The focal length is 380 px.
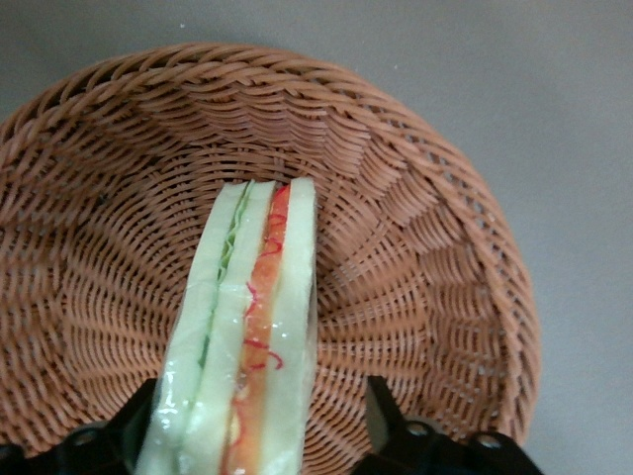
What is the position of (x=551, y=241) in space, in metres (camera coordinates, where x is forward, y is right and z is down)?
(0.217, 0.132, 0.000)

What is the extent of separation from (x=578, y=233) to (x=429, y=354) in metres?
0.109

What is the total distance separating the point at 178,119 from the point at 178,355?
11.1cm

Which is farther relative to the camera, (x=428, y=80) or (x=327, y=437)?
(x=327, y=437)

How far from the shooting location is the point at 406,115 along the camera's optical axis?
15.3cm

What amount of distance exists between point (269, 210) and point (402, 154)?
0.060 m

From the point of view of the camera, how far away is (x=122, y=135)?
0.181 meters

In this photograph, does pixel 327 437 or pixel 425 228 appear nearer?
pixel 425 228

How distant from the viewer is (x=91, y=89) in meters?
0.158

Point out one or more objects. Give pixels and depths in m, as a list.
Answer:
- sandwich [252, 328]: 0.133 m

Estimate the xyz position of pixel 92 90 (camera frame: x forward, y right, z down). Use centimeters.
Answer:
(15.7, -9.3, -6.3)

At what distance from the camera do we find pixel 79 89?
0.527 feet

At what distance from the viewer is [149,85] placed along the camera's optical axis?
16.1cm

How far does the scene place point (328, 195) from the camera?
7.84 inches

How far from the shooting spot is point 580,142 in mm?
207

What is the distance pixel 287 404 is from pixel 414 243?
0.109 metres

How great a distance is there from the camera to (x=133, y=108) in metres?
0.170
